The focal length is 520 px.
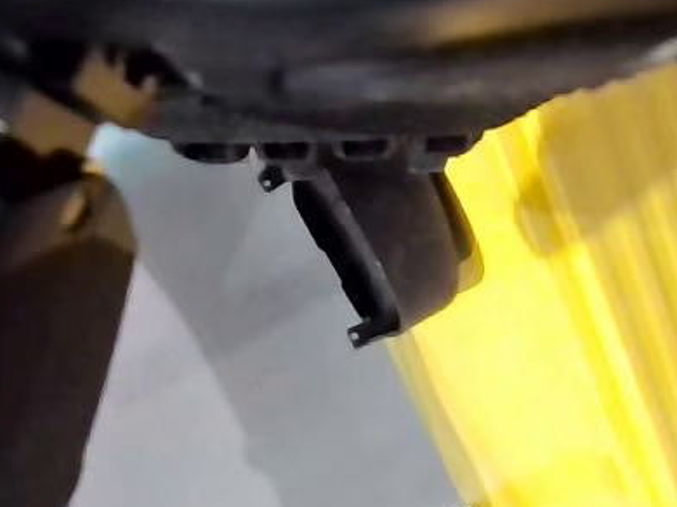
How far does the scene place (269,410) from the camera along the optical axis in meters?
0.695

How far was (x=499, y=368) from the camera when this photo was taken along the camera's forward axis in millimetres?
282

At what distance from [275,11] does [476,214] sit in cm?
18.0

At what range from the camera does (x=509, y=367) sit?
0.874 feet

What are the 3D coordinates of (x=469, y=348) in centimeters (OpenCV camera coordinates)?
(7.6, 5.7, 31.7)

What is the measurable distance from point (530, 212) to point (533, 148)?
0.091ft

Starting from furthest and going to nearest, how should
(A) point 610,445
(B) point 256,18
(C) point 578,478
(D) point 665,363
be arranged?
(C) point 578,478, (A) point 610,445, (D) point 665,363, (B) point 256,18

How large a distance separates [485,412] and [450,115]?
320mm

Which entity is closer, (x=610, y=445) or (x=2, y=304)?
(x=2, y=304)

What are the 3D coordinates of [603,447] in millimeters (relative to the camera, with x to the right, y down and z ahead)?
(98, 73, 208)

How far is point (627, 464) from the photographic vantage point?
7.57 inches

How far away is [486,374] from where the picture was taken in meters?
0.310

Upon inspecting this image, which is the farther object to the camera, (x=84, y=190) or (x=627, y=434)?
(x=627, y=434)

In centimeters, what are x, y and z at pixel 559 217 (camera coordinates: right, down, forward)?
(6.1, -0.9, 15.6)

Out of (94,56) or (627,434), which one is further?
(627,434)

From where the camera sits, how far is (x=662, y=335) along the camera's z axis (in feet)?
0.484

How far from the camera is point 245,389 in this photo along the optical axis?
686 mm

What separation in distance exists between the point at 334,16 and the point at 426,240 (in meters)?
0.141

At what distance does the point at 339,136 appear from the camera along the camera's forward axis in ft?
0.243

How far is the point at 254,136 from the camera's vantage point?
7.2 cm

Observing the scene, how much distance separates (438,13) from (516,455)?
13.04 inches

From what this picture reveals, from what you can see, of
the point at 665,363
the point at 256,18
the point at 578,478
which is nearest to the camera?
the point at 256,18

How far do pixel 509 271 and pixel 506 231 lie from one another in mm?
22
